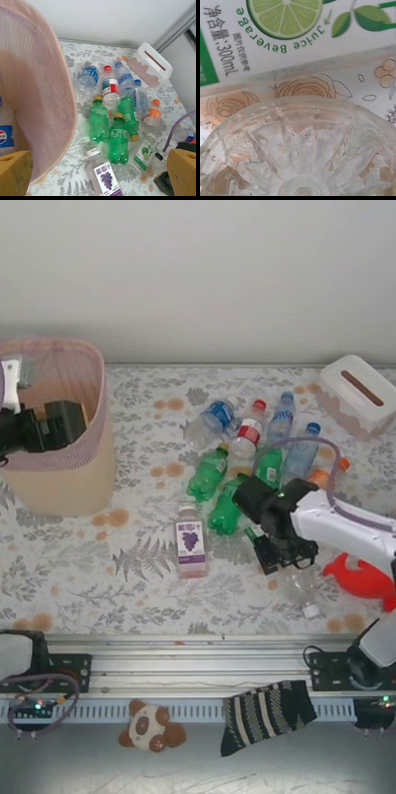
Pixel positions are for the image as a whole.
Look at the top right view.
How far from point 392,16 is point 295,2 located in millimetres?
33

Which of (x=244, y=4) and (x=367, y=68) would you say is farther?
(x=367, y=68)

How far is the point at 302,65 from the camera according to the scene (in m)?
0.077

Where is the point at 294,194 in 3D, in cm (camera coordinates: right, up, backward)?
(-0.1, -3.2, -7.3)

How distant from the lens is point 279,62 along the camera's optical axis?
0.244ft

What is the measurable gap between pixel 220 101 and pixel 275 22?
0.066m

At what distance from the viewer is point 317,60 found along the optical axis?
0.251ft

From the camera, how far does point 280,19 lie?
69 mm

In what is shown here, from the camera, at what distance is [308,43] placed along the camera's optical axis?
2.90 inches

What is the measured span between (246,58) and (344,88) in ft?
0.232

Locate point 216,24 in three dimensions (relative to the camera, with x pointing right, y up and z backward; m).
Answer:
(-0.024, 0.022, -0.066)

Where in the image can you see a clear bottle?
(306, 174)

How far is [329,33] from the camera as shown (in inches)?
2.88

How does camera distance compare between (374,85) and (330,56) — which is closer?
(330,56)

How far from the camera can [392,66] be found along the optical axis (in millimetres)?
127

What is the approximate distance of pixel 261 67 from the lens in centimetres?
7.4

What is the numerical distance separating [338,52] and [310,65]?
0.011m
